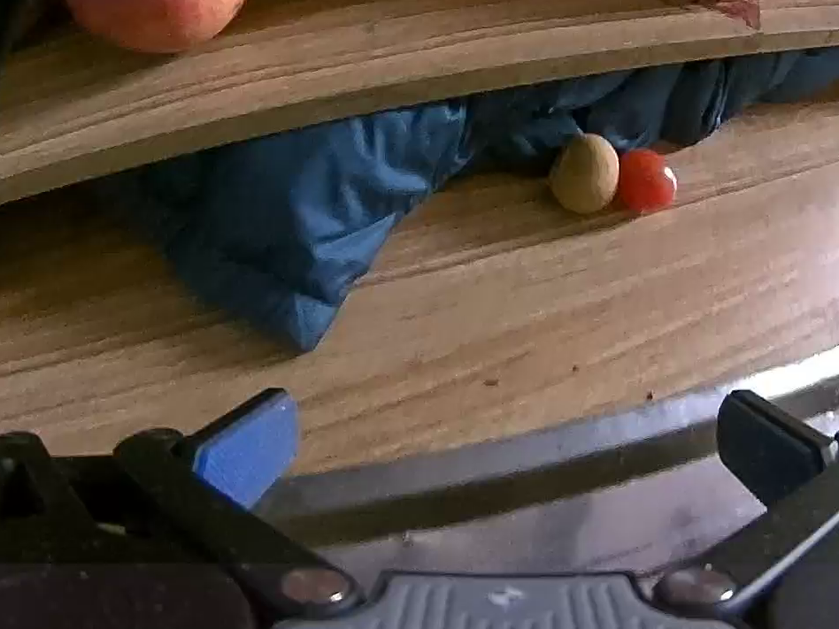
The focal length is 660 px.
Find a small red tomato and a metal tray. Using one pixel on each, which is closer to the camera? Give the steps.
Small red tomato: pixel (646, 180), depth ≈ 25.3 cm
Metal tray: pixel (591, 472), depth ≈ 19.6 cm
Depths: 19.6 < 25.3
Answer: metal tray
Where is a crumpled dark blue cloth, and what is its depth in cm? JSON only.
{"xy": [326, 207], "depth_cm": 19.9}
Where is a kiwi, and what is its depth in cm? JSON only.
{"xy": [584, 173], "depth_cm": 24.5}
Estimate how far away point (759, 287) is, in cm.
25.5
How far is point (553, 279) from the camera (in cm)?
24.2
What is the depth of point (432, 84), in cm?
20.0
